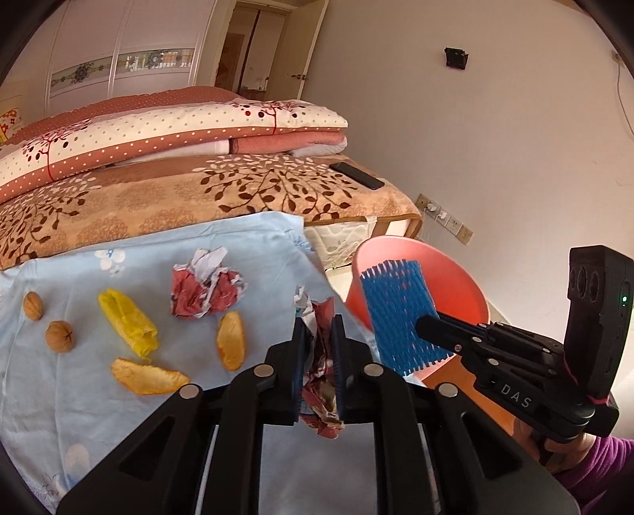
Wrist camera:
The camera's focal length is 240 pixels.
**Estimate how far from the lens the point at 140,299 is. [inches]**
about 8.6 in

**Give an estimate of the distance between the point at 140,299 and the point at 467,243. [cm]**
about 143.5 cm

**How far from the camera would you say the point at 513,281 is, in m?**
about 0.986 m

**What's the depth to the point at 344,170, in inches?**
about 25.0 in

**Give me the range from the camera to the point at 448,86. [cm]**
about 101.7 cm

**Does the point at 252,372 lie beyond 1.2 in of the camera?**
yes

